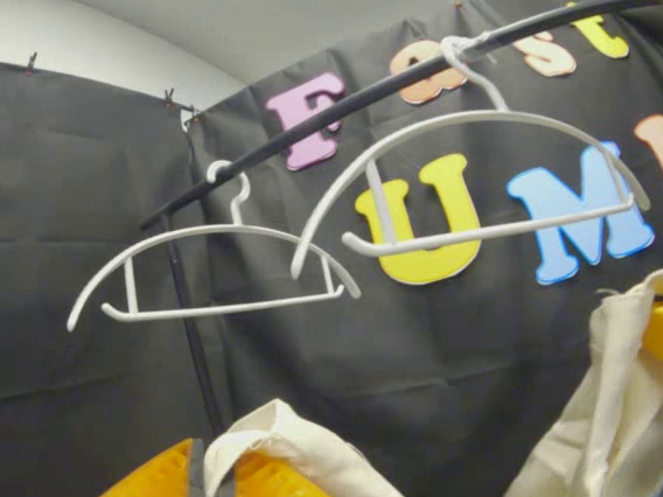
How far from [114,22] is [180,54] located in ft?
1.767

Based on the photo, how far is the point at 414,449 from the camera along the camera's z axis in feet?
2.738

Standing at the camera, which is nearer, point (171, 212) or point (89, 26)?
point (171, 212)

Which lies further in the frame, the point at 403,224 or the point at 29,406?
the point at 403,224

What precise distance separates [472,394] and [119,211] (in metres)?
1.118

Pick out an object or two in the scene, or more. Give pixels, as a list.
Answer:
- plain cream cloth garment [597, 456]

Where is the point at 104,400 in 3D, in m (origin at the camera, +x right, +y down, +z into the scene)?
(-0.519, 0.434, 0.712)

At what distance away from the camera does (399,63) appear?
1.066 metres

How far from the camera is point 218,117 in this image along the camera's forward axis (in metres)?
1.345

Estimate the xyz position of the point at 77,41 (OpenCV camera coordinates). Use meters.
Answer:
(-1.141, -1.219, 1.268)

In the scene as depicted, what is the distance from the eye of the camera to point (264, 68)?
106.15 inches

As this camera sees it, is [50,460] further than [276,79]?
No

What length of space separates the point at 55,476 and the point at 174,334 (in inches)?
22.41

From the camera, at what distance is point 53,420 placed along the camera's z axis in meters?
0.583

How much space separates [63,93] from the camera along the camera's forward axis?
0.912 m

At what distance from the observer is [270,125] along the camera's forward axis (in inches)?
48.75

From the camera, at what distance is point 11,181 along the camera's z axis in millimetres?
674

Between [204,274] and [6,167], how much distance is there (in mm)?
707
